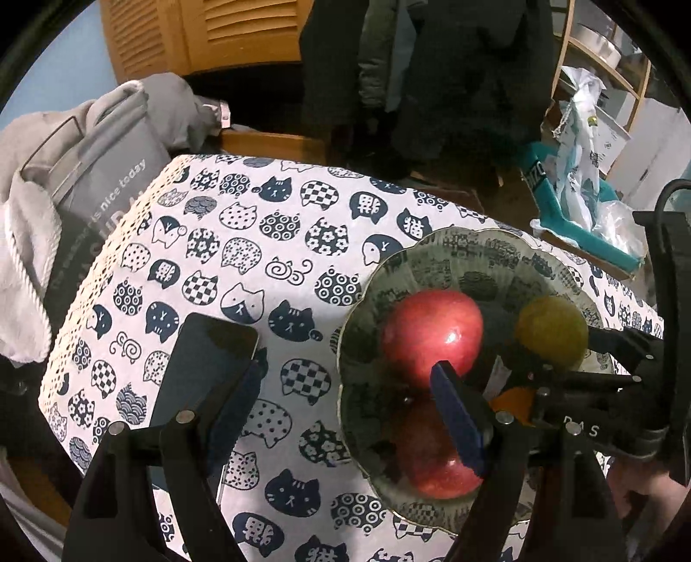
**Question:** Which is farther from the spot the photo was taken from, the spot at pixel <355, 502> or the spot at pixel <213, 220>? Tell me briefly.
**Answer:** Farther: the spot at pixel <213, 220>

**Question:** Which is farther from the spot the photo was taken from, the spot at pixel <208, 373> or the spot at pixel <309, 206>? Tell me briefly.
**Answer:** Farther: the spot at pixel <309, 206>

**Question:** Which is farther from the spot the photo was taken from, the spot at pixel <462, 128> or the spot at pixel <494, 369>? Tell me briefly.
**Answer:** Farther: the spot at pixel <462, 128>

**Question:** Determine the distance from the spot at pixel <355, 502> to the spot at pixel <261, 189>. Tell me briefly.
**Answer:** About 313 mm, straight-line.

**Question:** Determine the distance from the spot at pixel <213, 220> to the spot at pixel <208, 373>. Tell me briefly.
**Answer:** Somewhere around 159 mm.

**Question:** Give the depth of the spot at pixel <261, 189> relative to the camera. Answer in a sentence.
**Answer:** It's 272 mm away.

